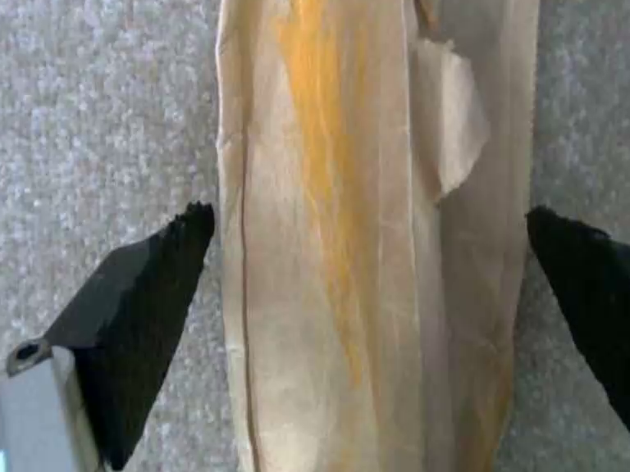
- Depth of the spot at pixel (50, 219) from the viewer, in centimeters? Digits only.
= 15.1
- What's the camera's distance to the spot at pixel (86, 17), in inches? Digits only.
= 5.9
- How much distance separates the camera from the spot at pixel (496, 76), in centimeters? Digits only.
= 13.4
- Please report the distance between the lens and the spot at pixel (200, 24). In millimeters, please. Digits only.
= 146
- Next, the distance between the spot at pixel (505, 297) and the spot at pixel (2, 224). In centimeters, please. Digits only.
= 18.2
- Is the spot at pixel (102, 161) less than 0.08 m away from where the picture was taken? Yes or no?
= No.
